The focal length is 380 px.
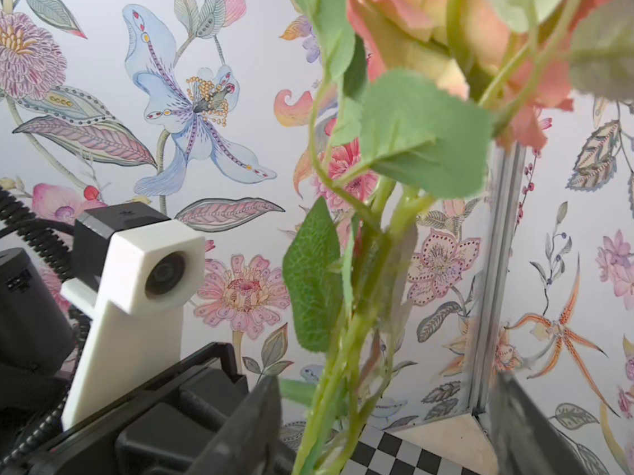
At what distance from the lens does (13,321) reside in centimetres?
22.2

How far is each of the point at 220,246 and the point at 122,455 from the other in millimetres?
470

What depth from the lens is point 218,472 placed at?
74 mm

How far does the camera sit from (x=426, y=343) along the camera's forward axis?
2.462ft

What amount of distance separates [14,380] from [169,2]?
440mm

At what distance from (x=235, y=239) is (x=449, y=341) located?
45.8cm

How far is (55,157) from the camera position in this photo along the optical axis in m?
0.547

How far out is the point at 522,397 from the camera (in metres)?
0.085

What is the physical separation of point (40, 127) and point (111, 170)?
8.7 centimetres

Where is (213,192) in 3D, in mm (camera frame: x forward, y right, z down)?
(596, -149, -67)

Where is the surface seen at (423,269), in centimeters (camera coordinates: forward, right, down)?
(69.5, 20.3, 5.4)

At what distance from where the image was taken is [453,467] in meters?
0.652

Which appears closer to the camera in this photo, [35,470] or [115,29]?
[35,470]

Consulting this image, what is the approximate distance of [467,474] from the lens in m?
0.639

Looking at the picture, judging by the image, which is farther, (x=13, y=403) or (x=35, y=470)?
(x=13, y=403)

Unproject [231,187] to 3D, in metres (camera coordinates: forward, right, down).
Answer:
(0.597, -0.123, -0.074)

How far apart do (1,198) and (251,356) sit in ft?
1.893

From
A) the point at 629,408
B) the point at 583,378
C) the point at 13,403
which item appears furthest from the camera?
the point at 583,378

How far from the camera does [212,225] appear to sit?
61.6cm

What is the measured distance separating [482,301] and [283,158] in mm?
471

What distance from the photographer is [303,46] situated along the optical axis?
52.9cm

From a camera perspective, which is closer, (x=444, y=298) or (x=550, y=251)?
(x=550, y=251)

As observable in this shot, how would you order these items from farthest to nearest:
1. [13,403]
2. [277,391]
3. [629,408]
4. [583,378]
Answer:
[583,378] > [629,408] > [13,403] > [277,391]
